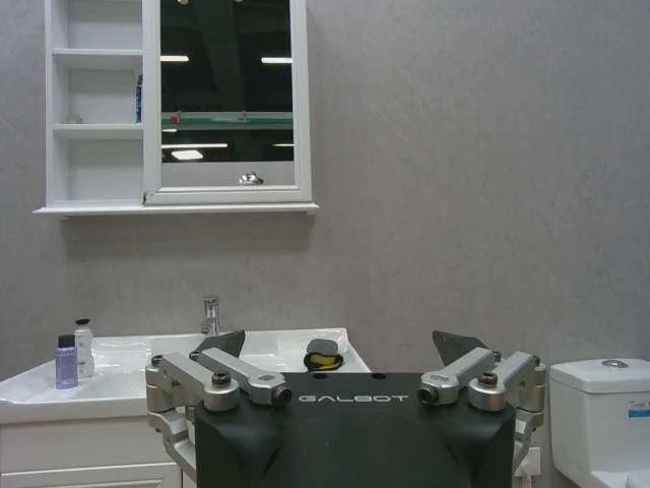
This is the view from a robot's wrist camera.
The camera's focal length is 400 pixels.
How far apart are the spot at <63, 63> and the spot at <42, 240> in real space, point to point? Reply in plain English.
The Euclidean distance from the spot at <63, 63> to the spot at <42, 240> measures 0.54 meters.
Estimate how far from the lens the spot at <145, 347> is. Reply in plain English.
Seen from the camera, the spot at <145, 347> lies at a depth of 1.19 meters.
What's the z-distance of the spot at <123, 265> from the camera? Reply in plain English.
Measured from the camera, the spot at <123, 265> is 1.22 meters away.
